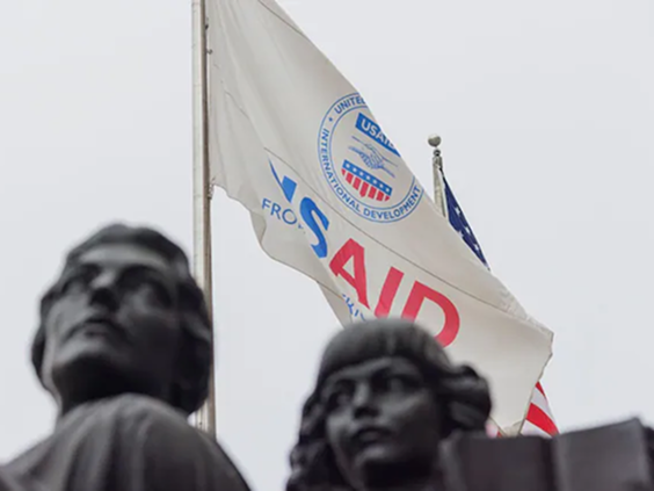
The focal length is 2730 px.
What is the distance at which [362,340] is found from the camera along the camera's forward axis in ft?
26.4

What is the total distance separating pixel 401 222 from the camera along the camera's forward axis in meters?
20.0

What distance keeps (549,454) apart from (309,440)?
3.23 ft

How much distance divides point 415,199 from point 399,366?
1241 cm

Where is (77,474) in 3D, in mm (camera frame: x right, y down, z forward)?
(-661, 604, 7228)

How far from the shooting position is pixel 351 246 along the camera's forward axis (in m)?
19.4

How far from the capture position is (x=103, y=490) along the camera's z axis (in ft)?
23.4

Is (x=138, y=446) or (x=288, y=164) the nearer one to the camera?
(x=138, y=446)

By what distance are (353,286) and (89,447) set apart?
38.2ft

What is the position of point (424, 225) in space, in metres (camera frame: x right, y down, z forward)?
(0.72, -0.15, 20.12)

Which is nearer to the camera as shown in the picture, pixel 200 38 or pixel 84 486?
pixel 84 486

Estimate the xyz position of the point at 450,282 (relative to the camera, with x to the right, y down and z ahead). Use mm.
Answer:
(893, 268, 19762)

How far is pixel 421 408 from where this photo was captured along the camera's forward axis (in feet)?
25.6

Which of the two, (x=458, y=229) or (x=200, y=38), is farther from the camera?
(x=458, y=229)

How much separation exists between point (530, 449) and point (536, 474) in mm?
77

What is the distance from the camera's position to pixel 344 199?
19848 millimetres

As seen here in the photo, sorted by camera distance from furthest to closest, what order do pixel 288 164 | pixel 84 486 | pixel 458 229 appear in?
pixel 458 229
pixel 288 164
pixel 84 486

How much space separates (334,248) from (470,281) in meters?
1.20

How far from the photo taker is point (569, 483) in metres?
7.33

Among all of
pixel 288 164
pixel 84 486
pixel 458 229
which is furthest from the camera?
pixel 458 229

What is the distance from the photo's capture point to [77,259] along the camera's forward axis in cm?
832

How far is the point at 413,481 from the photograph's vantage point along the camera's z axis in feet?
25.3

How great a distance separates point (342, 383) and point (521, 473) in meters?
0.83
